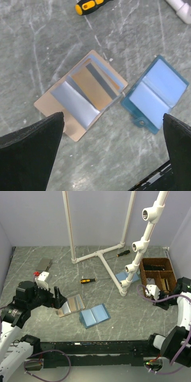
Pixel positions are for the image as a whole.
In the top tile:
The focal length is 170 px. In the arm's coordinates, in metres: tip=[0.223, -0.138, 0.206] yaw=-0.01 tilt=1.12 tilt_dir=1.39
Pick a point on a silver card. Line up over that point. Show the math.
Silver card: pixel (73, 101)
Going straight down, the gripper lands at: (84, 124)
Gap right in the picture ≈ -0.022 m
Gap up in the picture ≈ 0.042 m
Picture right, in the arm's axes = (cos(yaw), sin(yaw)) = (cos(-0.01), sin(-0.01)) = (1.000, -0.010)
Picture up, in the arm's axes = (-sin(yaw), cos(yaw)) = (0.010, 1.000)
Move = gap right · picture right + gap up · picture up = -0.022 · (1.000, -0.010) + 0.042 · (0.010, 1.000) = (-0.022, 0.042) m
Target = tip + move = (0.223, -0.138) + (-0.022, 0.042) = (0.201, -0.096) m
Length of the move = √((-0.022)² + 0.042²) = 0.047 m
Lined up before moving (within 0.02 m)? 0.047 ≥ 0.02, so no
